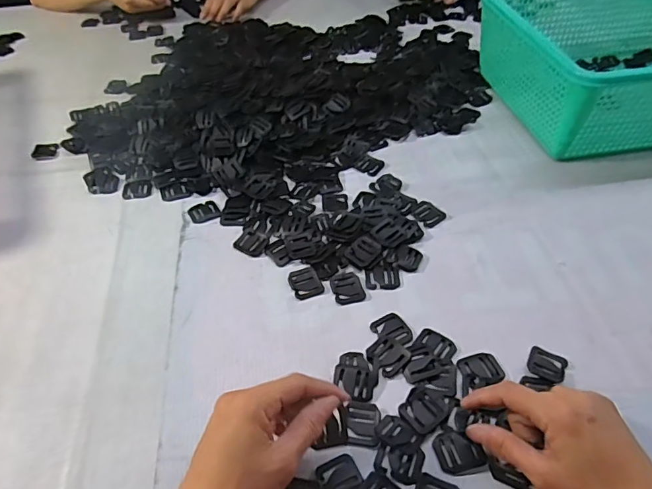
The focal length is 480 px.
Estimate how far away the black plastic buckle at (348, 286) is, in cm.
48.2
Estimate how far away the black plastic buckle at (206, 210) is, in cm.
56.6
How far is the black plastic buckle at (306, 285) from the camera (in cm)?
48.7
